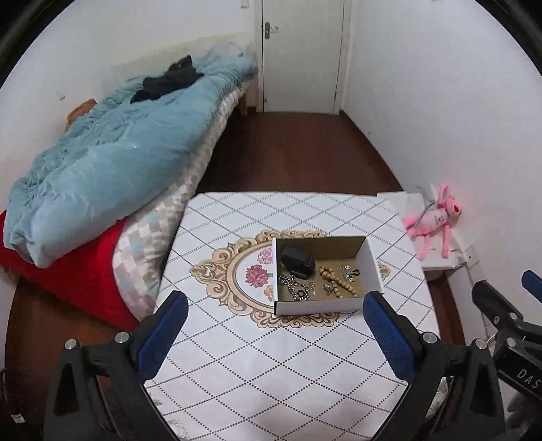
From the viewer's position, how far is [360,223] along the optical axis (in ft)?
1.62

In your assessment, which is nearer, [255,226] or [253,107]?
[255,226]

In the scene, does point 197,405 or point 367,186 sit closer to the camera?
point 197,405

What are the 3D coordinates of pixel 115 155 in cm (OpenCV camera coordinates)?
(-39.5, -17.1, 42.0)

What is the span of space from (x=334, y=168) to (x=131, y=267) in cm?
136.7

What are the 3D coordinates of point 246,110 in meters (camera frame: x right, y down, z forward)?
(-0.261, -1.183, 2.070)

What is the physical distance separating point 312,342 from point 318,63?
234.7cm

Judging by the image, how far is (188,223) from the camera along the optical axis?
494mm

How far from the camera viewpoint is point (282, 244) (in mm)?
383

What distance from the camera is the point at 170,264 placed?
1.362 feet

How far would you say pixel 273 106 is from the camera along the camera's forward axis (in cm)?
214.0

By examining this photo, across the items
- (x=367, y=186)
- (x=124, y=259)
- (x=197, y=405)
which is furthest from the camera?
(x=367, y=186)

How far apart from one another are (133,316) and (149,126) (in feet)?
1.76

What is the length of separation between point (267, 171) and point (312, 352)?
1.21 metres

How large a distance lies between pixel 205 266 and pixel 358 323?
1.046 feet

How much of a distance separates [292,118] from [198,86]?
132.7 cm

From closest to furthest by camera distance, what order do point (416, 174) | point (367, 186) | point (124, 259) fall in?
point (124, 259), point (416, 174), point (367, 186)

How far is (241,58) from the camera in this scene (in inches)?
55.17

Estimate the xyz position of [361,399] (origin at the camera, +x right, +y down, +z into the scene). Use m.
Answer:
(0.150, 0.293, 0.235)

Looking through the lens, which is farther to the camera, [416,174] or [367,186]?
[367,186]

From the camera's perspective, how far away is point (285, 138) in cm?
171.6

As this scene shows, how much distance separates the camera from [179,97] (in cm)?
87.1

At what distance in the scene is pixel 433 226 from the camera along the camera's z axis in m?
0.74
